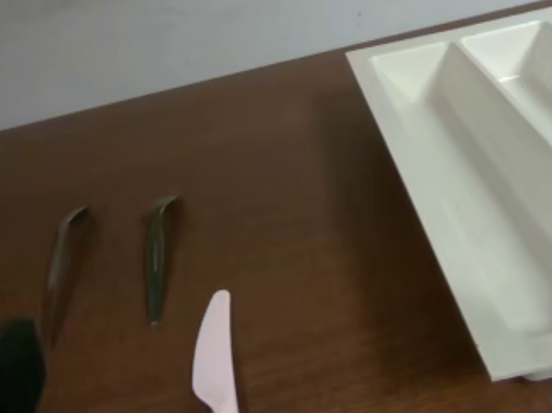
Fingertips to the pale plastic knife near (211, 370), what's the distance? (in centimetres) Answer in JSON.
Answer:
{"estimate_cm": 21.8}
